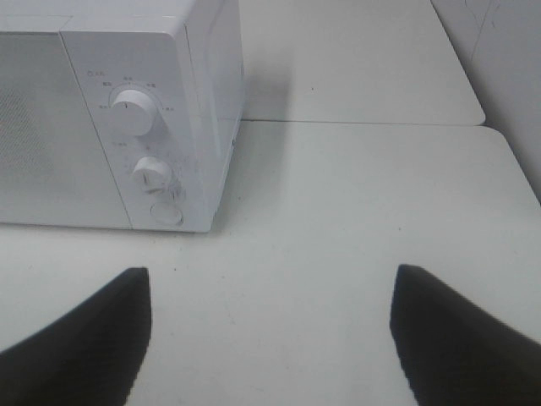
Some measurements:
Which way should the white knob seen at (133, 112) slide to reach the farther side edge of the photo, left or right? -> Right.
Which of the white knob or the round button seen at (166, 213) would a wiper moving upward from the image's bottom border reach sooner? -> The round button.
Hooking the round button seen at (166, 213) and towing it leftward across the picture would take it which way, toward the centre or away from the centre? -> Away from the centre.
